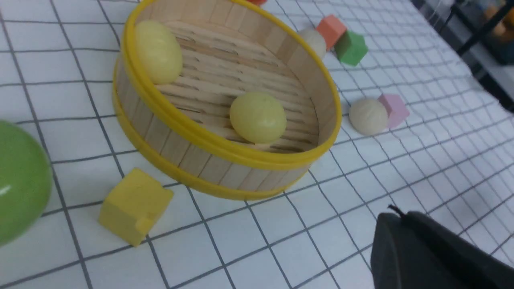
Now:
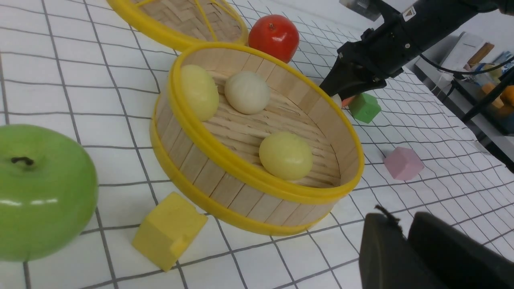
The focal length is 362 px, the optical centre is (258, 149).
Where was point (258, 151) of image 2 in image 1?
[229, 113]
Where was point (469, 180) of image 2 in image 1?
[458, 122]
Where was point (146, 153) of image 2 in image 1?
[109, 122]
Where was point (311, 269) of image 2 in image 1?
[287, 231]
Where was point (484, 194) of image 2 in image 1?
[472, 136]
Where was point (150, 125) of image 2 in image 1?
[112, 90]
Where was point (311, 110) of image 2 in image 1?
[290, 60]
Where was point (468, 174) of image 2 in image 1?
[458, 115]
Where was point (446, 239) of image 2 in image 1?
on the gripper
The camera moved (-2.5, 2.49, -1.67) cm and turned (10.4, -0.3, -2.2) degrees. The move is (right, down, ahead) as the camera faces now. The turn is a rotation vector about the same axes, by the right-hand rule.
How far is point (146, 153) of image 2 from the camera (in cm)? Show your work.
Match in image 1: (109, 122)
Lens distortion: small
With the camera's turn undone = (109, 122) rotated by (-10.4, 0.3, 2.2) degrees = (111, 182)
Shift in x = 111 - 146 = -35 px
Pixels from centre = 111 - 258 = -147 px
Depth = (focal length · move right - pixels from centre · move ahead) / shift = (362 · (-2.5) - (-147) · (-1.67)) / (-35) = (-905 - 245.49) / (-35) = -1150.49 / (-35) = 32.9 cm
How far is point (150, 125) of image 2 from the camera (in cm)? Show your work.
Match in image 1: (112, 90)
Lens distortion: small
With the camera's turn undone = (112, 90) rotated by (-10.4, 0.3, 2.2) degrees = (117, 151)
Shift in x = 117 - 150 = -33 px
Pixels from centre = 117 - 258 = -141 px
Depth = (focal length · move right - pixels from centre · move ahead) / shift = (362 · (-2.5) - (-141) · (-1.67)) / (-33) = (-905 - 235.47) / (-33) = -1140.47 / (-33) = 34.6 cm
